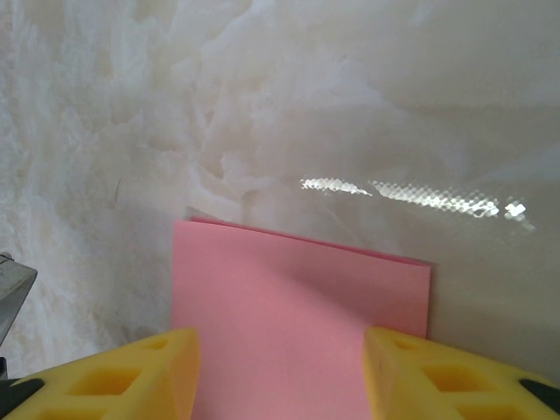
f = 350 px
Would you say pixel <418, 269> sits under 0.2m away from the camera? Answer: yes
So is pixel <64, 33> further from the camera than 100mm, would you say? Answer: yes
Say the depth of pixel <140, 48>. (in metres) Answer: 0.149m
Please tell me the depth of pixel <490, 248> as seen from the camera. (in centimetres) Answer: 7.4cm
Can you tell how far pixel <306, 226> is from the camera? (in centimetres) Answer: 10.3cm
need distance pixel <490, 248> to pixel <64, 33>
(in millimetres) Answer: 236mm
